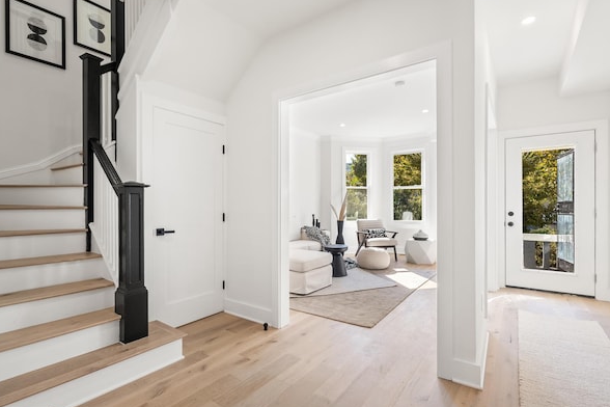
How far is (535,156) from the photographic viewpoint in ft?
13.5

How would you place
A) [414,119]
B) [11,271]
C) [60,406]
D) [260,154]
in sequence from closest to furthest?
[60,406], [11,271], [260,154], [414,119]

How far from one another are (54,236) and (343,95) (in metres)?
3.99

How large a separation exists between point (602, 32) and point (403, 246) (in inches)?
213

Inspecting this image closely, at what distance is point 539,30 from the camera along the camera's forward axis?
9.68 ft

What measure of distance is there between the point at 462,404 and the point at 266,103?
115 inches

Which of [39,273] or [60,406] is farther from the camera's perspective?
[39,273]

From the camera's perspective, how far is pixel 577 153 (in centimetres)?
382

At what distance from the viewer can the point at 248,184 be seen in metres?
3.25

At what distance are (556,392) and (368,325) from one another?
1455 mm

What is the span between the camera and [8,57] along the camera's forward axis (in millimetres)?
3230

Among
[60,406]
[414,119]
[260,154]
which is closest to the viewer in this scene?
[60,406]

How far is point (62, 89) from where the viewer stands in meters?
3.60

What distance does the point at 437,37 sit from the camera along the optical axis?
6.88ft

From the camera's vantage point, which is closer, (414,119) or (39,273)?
(39,273)

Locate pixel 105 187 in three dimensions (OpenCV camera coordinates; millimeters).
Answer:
(-1639, -131, 2535)

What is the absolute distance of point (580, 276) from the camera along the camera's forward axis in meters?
3.80

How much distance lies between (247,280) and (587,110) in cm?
466

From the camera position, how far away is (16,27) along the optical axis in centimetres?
328

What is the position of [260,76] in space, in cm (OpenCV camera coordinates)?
(-45, -131, 316)

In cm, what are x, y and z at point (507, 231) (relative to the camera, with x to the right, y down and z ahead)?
(290, 39, 425)

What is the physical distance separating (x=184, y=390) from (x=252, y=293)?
1.27 m

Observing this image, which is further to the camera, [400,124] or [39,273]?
[400,124]
